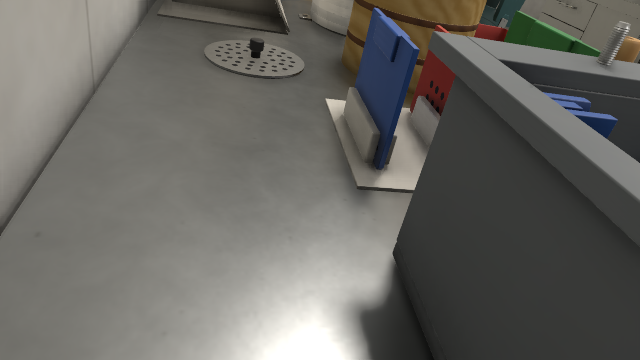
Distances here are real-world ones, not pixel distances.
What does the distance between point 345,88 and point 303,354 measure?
0.378m

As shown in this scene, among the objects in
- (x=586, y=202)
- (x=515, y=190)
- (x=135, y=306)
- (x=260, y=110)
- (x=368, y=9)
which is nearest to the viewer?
(x=586, y=202)

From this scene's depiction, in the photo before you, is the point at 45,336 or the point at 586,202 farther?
the point at 45,336

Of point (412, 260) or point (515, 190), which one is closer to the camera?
point (515, 190)

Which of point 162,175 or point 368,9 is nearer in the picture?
point 162,175

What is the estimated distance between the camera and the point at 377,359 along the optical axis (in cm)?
23.0

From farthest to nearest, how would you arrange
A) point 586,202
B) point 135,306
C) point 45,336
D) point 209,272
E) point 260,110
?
point 260,110 → point 209,272 → point 135,306 → point 45,336 → point 586,202

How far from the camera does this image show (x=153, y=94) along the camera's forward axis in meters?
0.435

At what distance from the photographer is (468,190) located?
8.45 inches

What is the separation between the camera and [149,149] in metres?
0.353

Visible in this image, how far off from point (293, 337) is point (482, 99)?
14.9cm

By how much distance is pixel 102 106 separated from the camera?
39.7cm

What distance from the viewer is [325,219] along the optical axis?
320 millimetres

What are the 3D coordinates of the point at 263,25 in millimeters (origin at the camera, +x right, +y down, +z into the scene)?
(-87, -239, 699)

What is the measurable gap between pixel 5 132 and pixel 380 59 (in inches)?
11.07

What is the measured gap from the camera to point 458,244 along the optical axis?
0.721 ft

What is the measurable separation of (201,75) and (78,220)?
263mm

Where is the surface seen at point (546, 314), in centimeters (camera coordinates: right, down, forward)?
(8.0, 4.7, 15.9)

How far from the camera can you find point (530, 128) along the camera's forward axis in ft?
0.535

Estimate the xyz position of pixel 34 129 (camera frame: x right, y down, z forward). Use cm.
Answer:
(-19.1, -3.4, 30.3)

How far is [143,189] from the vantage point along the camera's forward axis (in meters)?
0.310

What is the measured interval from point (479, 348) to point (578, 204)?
8.2cm
